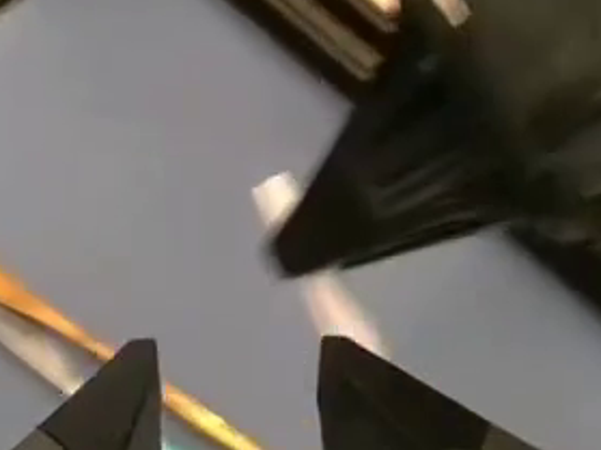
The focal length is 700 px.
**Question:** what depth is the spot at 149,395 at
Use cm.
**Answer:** 8.8 centimeters.

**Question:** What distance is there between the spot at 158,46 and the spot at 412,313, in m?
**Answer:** 0.204 meters.

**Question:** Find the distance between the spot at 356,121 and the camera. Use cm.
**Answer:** 17.8 centimeters.

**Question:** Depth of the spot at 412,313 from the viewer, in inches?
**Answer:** 15.7 inches.

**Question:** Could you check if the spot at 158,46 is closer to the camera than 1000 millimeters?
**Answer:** Yes.

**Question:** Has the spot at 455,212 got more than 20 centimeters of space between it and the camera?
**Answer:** No.

